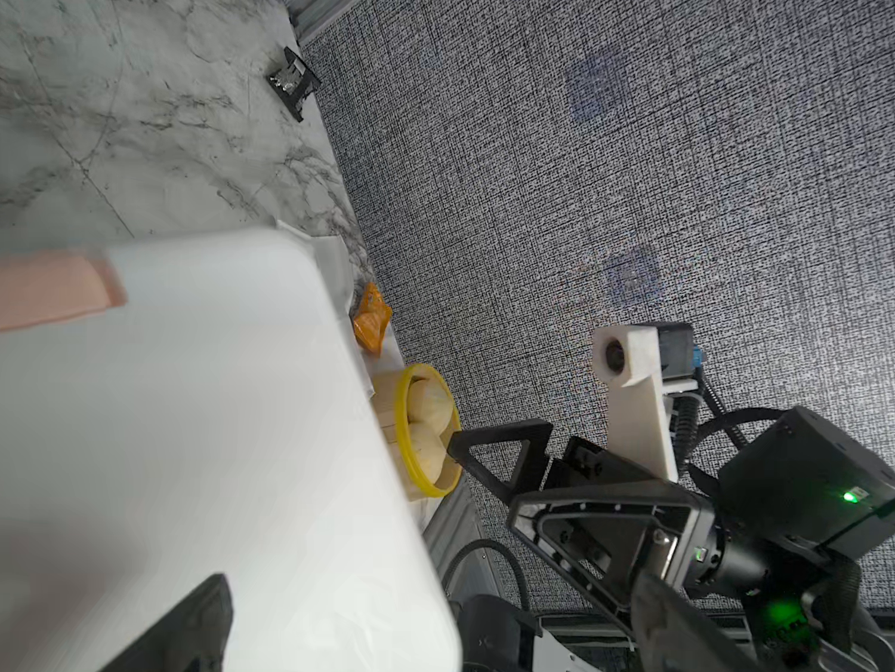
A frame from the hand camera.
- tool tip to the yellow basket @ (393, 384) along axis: 14.2 in
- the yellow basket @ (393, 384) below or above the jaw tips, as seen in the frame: Above
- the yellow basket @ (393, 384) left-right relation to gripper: Left
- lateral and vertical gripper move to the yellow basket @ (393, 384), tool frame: 1.4 in left, 5.9 in down
